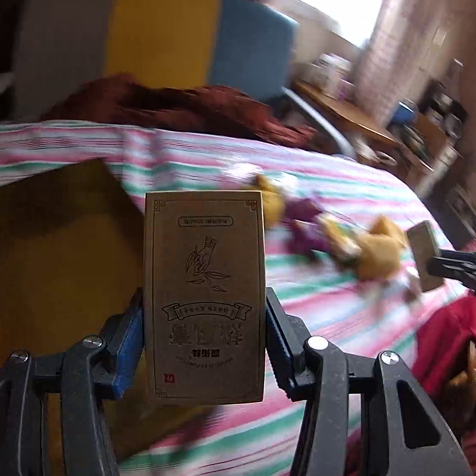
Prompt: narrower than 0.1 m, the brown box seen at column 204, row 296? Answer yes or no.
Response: yes

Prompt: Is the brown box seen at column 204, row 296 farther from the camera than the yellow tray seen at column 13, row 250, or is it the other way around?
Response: the yellow tray

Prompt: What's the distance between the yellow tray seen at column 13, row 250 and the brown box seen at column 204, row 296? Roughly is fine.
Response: 25 cm

